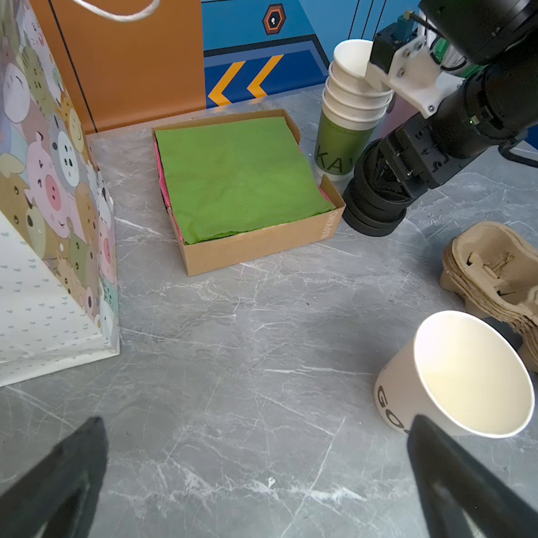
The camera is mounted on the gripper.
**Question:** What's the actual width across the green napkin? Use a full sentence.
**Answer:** The span of the green napkin from edge to edge is 7.7 inches.

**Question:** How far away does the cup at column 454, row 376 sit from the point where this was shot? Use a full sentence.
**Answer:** The cup at column 454, row 376 has a depth from the camera of 11.4 inches.

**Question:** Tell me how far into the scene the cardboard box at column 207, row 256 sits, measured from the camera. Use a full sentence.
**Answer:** In this image, the depth of the cardboard box at column 207, row 256 is roughly 13.9 inches.

